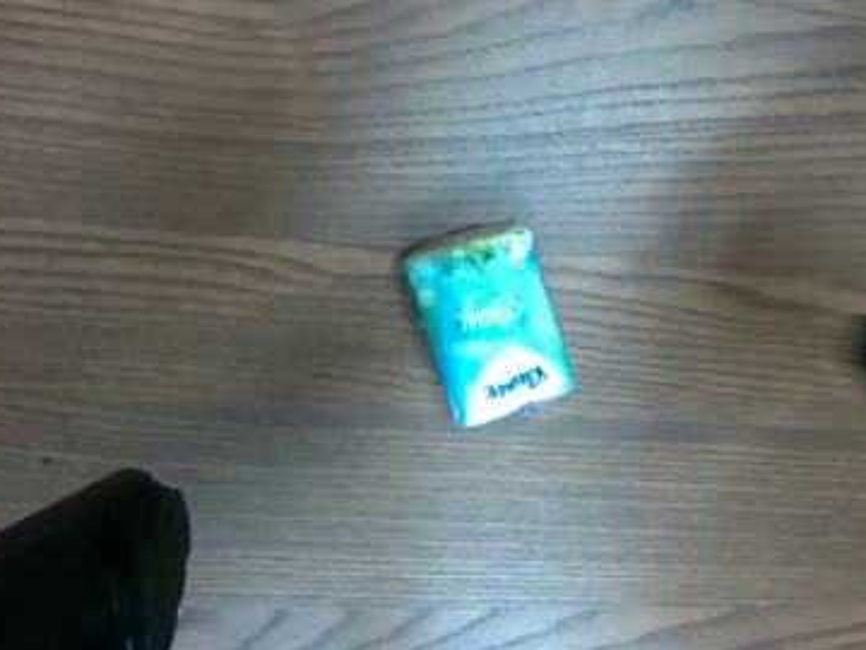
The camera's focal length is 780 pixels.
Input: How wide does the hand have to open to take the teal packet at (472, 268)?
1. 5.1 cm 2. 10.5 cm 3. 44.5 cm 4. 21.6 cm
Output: 1.
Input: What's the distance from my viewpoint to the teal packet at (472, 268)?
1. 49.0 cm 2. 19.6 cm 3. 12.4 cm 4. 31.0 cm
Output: 4.
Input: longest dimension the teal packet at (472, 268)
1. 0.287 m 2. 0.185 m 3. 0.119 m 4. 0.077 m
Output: 4.
